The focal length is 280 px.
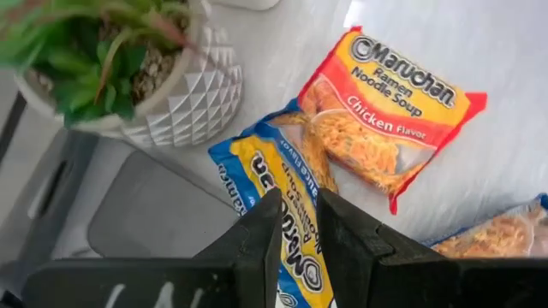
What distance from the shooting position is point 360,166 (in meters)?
0.23

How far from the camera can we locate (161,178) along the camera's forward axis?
286mm

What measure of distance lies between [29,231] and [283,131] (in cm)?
28.3

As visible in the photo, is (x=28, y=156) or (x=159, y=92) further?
(x=28, y=156)

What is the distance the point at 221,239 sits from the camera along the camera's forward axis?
67 mm

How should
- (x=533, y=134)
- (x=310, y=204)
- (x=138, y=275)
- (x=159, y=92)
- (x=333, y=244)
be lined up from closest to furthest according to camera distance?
(x=138, y=275)
(x=333, y=244)
(x=159, y=92)
(x=310, y=204)
(x=533, y=134)

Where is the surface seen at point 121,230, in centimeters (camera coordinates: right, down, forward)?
(-16.1, 7.7, 28.6)

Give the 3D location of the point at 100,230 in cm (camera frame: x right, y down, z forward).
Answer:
(-18.5, 7.8, 28.9)

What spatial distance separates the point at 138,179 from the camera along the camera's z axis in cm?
29.0

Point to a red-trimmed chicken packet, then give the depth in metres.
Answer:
[390,115], 0.237 metres

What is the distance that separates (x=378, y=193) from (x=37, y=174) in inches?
14.24

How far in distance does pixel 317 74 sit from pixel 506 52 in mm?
181

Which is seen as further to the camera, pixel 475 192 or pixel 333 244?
pixel 475 192

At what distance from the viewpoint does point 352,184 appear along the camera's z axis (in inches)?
10.33

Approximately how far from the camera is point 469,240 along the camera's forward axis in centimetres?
21.7

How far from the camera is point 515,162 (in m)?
0.25

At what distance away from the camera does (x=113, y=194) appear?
11.46 inches

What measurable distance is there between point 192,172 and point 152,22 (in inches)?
6.42
